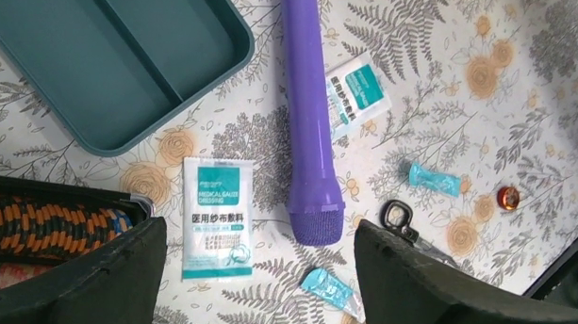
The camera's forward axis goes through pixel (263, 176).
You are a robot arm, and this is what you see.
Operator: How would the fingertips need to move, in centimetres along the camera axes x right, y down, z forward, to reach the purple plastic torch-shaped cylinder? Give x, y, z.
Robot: 4.4, -0.5, 17.7
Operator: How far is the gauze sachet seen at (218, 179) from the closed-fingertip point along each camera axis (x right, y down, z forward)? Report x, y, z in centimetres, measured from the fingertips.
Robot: -3.5, -1.6, 19.0
